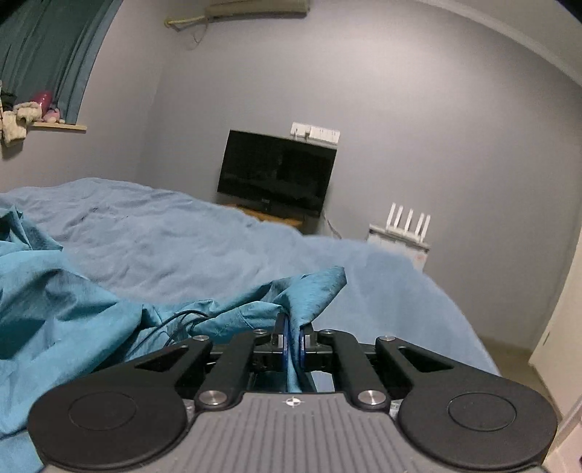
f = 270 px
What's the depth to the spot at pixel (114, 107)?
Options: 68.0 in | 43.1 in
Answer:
68.0 in
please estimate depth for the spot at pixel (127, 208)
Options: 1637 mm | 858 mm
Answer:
858 mm
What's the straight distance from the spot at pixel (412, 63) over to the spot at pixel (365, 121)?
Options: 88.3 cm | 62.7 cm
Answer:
62.7 cm
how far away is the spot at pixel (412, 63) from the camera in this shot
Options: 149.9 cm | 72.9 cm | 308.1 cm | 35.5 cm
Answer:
149.9 cm
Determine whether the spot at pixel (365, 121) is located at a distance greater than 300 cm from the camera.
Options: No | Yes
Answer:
No
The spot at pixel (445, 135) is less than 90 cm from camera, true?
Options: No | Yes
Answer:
No
